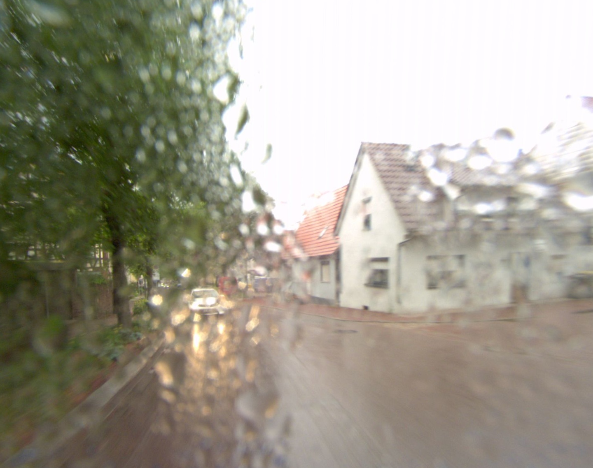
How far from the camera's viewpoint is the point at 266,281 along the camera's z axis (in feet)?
169

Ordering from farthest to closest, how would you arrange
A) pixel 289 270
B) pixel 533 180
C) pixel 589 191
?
pixel 289 270 > pixel 589 191 > pixel 533 180

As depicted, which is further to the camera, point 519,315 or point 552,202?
point 552,202

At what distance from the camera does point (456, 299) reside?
14733 millimetres

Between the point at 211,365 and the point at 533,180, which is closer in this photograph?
the point at 211,365

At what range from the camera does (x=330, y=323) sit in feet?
46.8

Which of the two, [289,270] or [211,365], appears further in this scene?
[289,270]

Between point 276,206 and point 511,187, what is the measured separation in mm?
22017

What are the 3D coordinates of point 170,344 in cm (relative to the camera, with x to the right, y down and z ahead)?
(-376, 325, 1037)

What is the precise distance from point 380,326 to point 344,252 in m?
6.62

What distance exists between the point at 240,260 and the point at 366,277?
2214cm

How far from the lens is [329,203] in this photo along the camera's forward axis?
1114 inches

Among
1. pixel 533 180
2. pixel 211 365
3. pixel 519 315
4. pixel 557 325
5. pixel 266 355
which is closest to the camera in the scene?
pixel 211 365

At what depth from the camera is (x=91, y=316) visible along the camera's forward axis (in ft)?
57.5

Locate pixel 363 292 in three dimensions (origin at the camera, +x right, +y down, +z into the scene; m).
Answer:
(2.89, 2.66, 16.90)

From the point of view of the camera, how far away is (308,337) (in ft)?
35.6

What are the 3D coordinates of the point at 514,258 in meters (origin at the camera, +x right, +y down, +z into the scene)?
(8.36, 1.05, 15.62)

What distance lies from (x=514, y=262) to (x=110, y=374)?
15182 millimetres

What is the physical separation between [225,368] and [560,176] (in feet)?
75.8

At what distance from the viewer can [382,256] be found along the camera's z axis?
51.1 feet

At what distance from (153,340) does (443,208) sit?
37.3 feet

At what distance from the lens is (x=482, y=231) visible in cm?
1447

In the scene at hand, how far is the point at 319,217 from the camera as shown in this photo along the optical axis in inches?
1107
